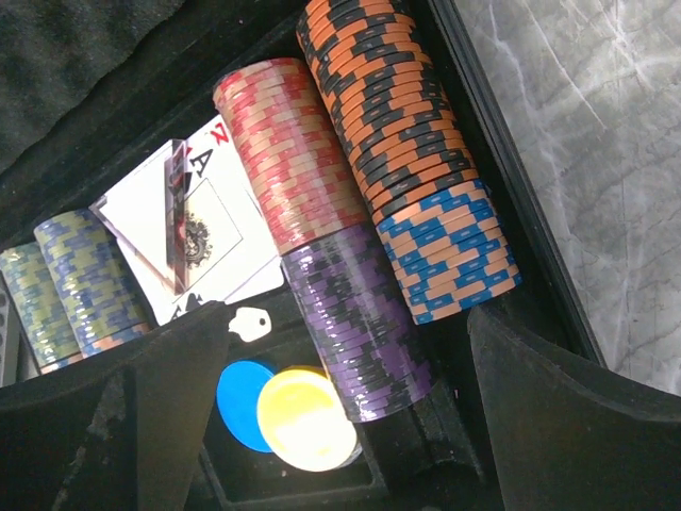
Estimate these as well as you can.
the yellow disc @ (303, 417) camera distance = 21.2 cm
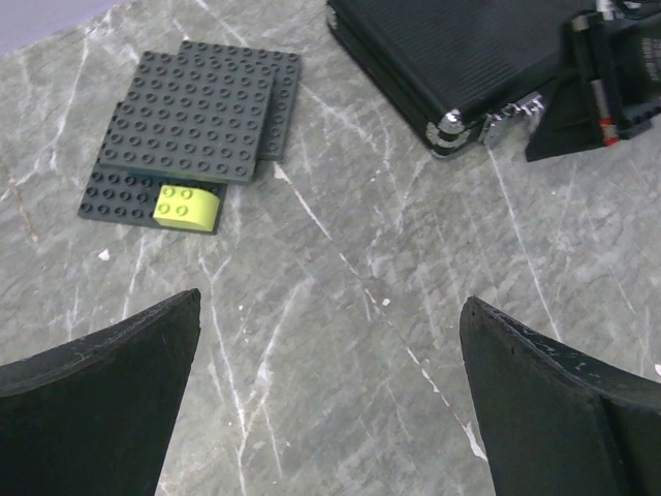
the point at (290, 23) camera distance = 50.5 cm
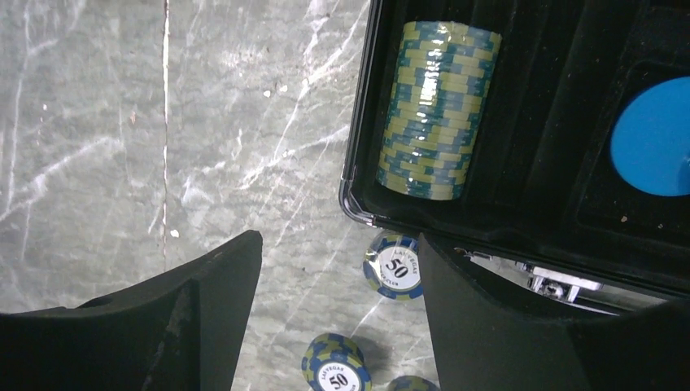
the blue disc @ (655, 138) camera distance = 14.7 cm
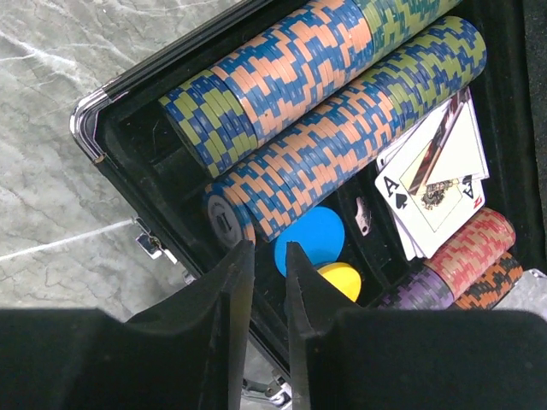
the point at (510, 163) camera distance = 24.7 cm
